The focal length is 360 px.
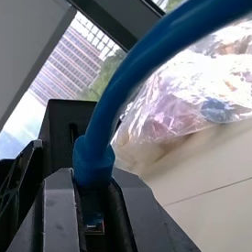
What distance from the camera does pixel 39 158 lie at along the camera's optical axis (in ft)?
0.449

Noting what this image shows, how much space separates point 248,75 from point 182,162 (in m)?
0.135

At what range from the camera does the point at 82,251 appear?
0.064m

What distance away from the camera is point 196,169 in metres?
0.469

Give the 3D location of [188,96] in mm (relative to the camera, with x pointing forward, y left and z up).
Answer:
(519, -82, 39)

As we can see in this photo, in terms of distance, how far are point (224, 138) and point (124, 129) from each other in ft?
0.619

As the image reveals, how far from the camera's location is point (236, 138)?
0.450 m

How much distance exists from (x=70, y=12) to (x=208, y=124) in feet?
2.509

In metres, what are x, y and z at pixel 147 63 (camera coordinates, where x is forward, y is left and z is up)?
(0.065, -0.003, 0.011)

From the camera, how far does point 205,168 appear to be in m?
0.455

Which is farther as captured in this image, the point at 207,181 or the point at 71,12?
the point at 71,12

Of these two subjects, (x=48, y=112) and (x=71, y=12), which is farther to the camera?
(x=71, y=12)

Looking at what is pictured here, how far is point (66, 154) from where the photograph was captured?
0.126 metres

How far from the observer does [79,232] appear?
0.067 m

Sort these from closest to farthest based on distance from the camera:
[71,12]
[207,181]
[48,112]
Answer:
[48,112] < [207,181] < [71,12]

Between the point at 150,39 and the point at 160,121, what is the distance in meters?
0.469

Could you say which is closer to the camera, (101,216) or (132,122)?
(101,216)

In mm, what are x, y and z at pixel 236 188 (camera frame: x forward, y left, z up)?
(386, -110, -64)

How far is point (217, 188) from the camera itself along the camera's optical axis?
1.348 ft

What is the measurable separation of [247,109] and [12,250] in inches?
17.13

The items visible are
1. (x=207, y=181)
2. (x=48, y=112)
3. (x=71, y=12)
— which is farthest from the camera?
(x=71, y=12)

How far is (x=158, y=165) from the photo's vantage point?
0.566m

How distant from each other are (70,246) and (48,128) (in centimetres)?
7.4
